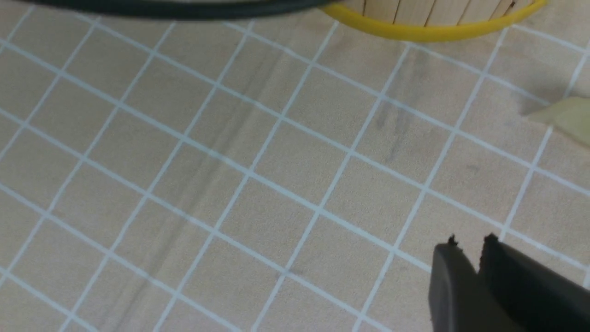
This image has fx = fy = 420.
**Question:** Is the point at <59, 16> nearer to the point the photo was taken from than the point at <248, 239>? Yes or no?
**Answer:** no

**Question:** the point at <86, 255> further than 0.1 meters from cam
Yes or no?
**Answer:** yes

**Question:** Let me know the depth of the point at <93, 201>. Give it in m.
**Answer:** 0.254 meters

**Question:** How far away does the point at <546, 73> sit from the point where this was shot? Give it in m.
**Answer:** 0.256 meters

**Question:** At what distance from the camera does the point at <263, 18> appear? Give it in m.
**Answer:** 0.277 meters

